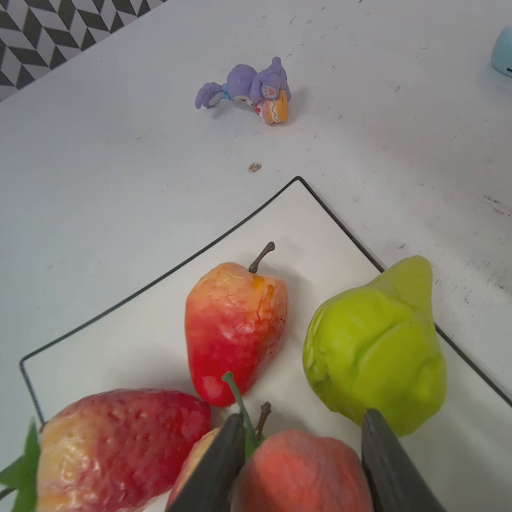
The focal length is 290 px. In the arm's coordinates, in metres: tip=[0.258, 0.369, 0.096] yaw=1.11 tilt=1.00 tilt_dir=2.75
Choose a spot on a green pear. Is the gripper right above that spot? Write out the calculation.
Green pear: at (374, 346)
Going straight down, the gripper lands at: (278, 425)
Error right in the picture ~ 0.039 m
Error up in the picture ~ 0.029 m
Picture right, in the arm's axes = (cos(yaw), sin(yaw)) = (cos(1.11), sin(1.11)) = (0.445, 0.896)
Picture up, in the arm's axes = (-sin(yaw), cos(yaw)) = (-0.896, 0.445)
Move = error right * picture right + error up * picture up = 0.039 * (0.445, 0.896) + 0.029 * (-0.896, 0.445) = (-0.009, 0.048) m
Target = tip + move = (0.258, 0.369) + (-0.009, 0.048) = (0.249, 0.417) m
Distance to move = sqrt((-0.009)**2 + 0.048**2) = 0.049 m
Lined up (within 0.02 m)? 0.049 >= 0.02, so no
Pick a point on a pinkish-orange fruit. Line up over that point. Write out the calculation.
Pinkish-orange fruit: at (298, 474)
Going straight down, the gripper lands at: (278, 425)
Error right in the picture ~ 0.008 m
Error up in the picture ~ -0.011 m
Picture right, in the arm's axes = (cos(yaw), sin(yaw)) = (cos(1.11), sin(1.11)) = (0.445, 0.896)
Picture up, in the arm's axes = (-sin(yaw), cos(yaw)) = (-0.896, 0.445)
Move = error right * picture right + error up * picture up = 0.008 * (0.445, 0.896) + (-0.011) * (-0.896, 0.445) = (0.013, 0.002) m
Target = tip + move = (0.258, 0.369) + (0.013, 0.002) = (0.271, 0.371) m
Distance to move = sqrt(0.013**2 + 0.002**2) = 0.013 m
Already lined up (within 0.02 m)? 0.013 < 0.02, so yes
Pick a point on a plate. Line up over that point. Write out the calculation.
Plate: at (140, 346)
Going straight down, the gripper lands at: (278, 425)
Error right in the picture ~ -0.100 m
Error up in the picture ~ 0.046 m
Picture right, in the arm's axes = (cos(yaw), sin(yaw)) = (cos(1.11), sin(1.11)) = (0.445, 0.896)
Picture up, in the arm's axes = (-sin(yaw), cos(yaw)) = (-0.896, 0.445)
Move = error right * picture right + error up * picture up = -0.100 * (0.445, 0.896) + 0.046 * (-0.896, 0.445) = (-0.086, -0.069) m
Target = tip + move = (0.258, 0.369) + (-0.086, -0.069) = (0.172, 0.300) m
Distance to move = sqrt((-0.086)**2 + (-0.069)**2) = 0.110 m
Already lined up (within 0.02 m)? 0.110 >= 0.02, so no
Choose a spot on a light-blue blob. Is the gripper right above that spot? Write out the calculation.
Light-blue blob: at (509, 58)
Going straight down, the gripper lands at: (278, 425)
Error right in the picture ~ 0.198 m
Error up in the picture ~ 0.266 m
Picture right, in the arm's axes = (cos(yaw), sin(yaw)) = (cos(1.11), sin(1.11)) = (0.445, 0.896)
Picture up, in the arm's axes = (-sin(yaw), cos(yaw)) = (-0.896, 0.445)
Move = error right * picture right + error up * picture up = 0.198 * (0.445, 0.896) + 0.266 * (-0.896, 0.445) = (-0.150, 0.296) m
Target = tip + move = (0.258, 0.369) + (-0.150, 0.296) = (0.108, 0.665) m
Distance to move = sqrt((-0.150)**2 + 0.296**2) = 0.332 m
Lined up (within 0.02 m)? 0.332 >= 0.02, so no
